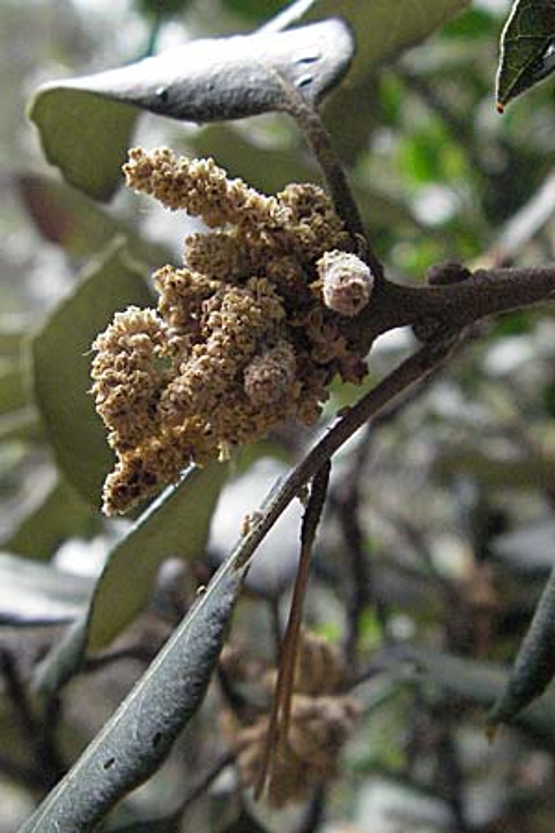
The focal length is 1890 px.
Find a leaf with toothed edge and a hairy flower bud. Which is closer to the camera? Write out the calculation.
Leaf with toothed edge: pixel (182, 93), depth ~ 18.8 cm
Hairy flower bud: pixel (345, 282), depth ~ 15.8 cm
Comparison: 15.8 < 18.8
Answer: hairy flower bud
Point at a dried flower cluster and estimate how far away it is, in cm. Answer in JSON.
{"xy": [226, 326], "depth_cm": 16.2}
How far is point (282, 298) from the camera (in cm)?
16.5
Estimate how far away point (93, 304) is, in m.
0.23
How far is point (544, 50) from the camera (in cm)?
17.3
